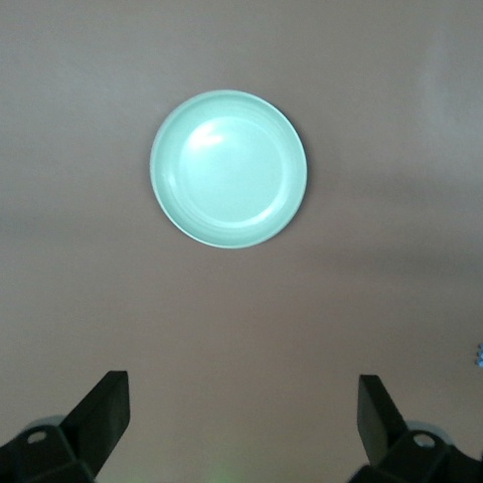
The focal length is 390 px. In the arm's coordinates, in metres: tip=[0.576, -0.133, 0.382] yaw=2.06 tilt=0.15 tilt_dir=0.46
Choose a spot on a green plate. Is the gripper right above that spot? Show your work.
Green plate: pixel (229, 168)
Where the gripper would land: (262, 226)
Error right in the image ~ -0.042 m
Error up in the image ~ 0.077 m
Image right, in the arm's axes = (cos(yaw), sin(yaw)) = (cos(2.06), sin(2.06)) = (-0.470, 0.883)
Image up, in the arm's axes = (-sin(yaw), cos(yaw)) = (-0.883, -0.470)
Move = error right * image right + error up * image up = -0.042 * (-0.470, 0.883) + 0.077 * (-0.883, -0.470) = (-0.048, -0.073) m
Goal = tip + move = (0.576, -0.133) + (-0.048, -0.073) = (0.528, -0.206) m
Distance to move = sqrt((-0.048)**2 + (-0.073)**2) = 0.087 m
Lined up (within 0.02 m)? 0.087 >= 0.02, so no
